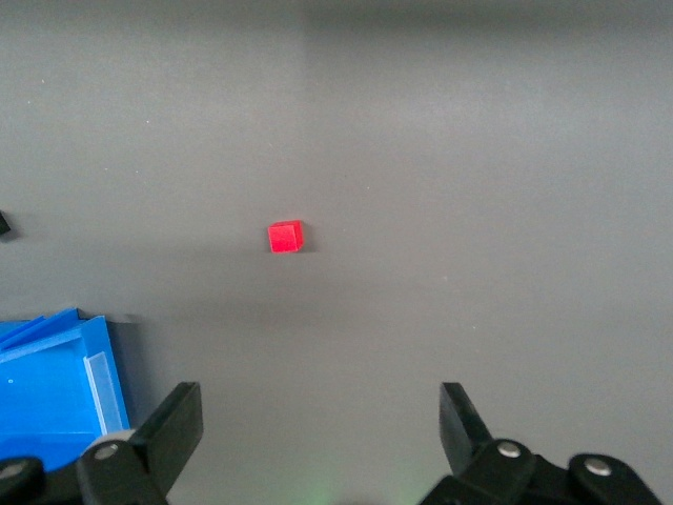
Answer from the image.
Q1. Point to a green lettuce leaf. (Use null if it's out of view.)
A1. null

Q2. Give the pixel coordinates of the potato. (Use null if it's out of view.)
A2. null

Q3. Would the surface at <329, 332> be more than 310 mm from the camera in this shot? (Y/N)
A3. Y

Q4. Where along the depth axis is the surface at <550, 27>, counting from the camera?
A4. 479 mm

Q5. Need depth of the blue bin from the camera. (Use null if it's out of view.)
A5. 586 mm

